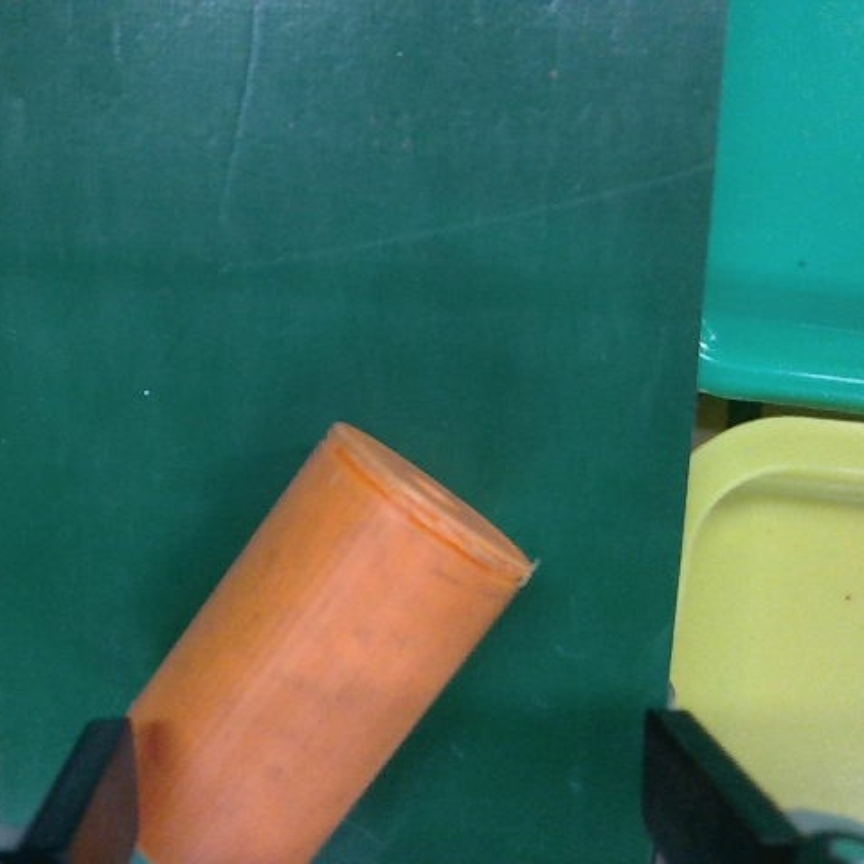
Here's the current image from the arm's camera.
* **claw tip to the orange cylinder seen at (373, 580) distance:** 42 mm
